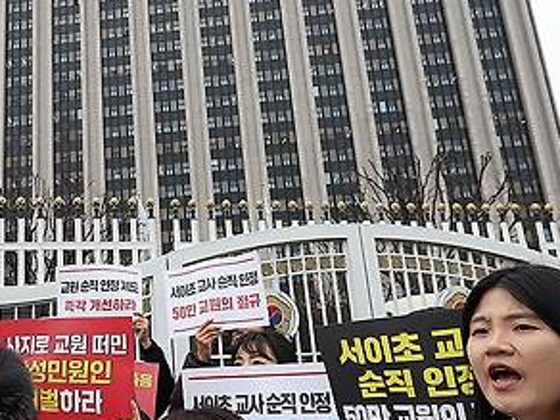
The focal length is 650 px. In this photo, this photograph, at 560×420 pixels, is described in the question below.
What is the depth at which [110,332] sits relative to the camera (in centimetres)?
401

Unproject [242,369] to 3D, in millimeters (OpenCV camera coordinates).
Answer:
(-238, 991, 3981)

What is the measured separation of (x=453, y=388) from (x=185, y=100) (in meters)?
57.8

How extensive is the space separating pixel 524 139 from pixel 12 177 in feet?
142

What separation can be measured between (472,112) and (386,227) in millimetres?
52753

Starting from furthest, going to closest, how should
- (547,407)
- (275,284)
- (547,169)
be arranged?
(547,169)
(275,284)
(547,407)

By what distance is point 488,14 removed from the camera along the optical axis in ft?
203

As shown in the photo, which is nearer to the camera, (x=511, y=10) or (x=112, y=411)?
(x=112, y=411)

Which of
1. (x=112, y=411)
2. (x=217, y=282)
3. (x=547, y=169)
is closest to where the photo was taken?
(x=112, y=411)

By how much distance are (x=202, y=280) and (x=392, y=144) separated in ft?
174

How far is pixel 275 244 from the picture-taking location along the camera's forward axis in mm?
6711

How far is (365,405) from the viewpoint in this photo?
3.17 meters

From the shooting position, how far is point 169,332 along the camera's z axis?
5.85 m

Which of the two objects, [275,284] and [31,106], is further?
[31,106]

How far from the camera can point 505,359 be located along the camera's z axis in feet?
6.54

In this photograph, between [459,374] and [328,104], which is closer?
[459,374]

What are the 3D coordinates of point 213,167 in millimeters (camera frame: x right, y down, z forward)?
(-5942, -3653, 56891)

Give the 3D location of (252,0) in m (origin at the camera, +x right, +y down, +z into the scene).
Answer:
(-2.92, -19.55, 62.86)

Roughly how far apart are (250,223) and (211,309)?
188 inches

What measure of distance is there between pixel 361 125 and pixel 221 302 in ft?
175

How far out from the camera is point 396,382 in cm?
316

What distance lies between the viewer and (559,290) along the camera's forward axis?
2.06 meters

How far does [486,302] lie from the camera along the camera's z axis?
214 cm
